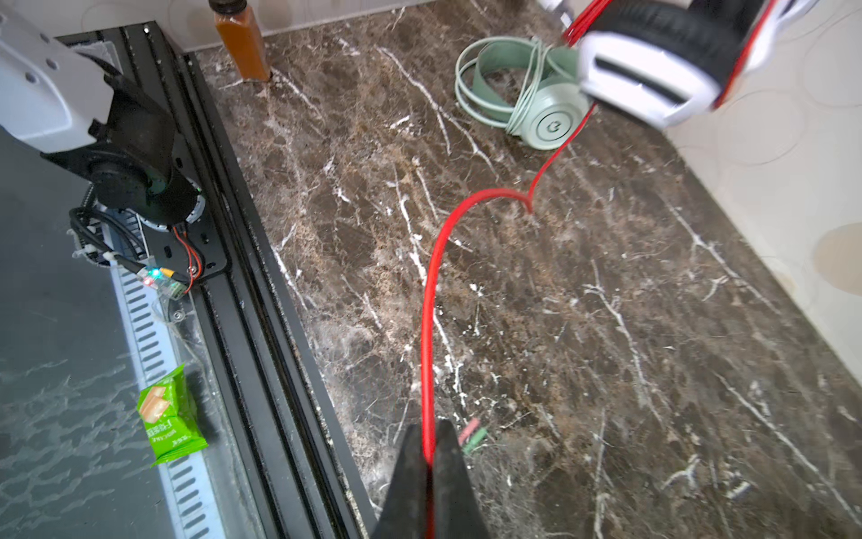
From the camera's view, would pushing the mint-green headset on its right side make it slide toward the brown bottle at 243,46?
yes
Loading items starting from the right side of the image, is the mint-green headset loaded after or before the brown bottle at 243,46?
before
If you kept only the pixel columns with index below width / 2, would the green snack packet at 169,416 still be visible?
yes
